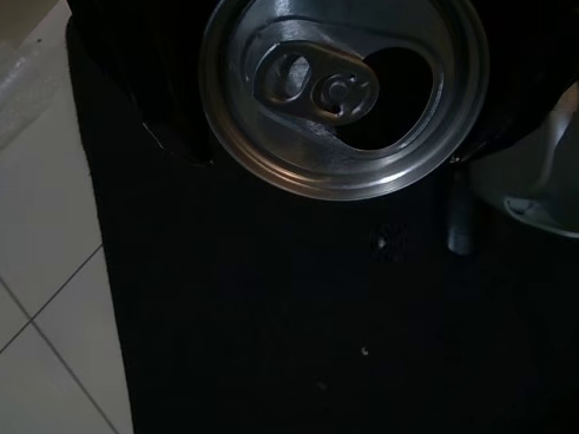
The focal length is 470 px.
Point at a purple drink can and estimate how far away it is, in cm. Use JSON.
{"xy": [342, 64], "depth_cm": 8.0}
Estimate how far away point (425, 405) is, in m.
0.583
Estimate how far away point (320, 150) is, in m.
0.096
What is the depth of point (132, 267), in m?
0.666
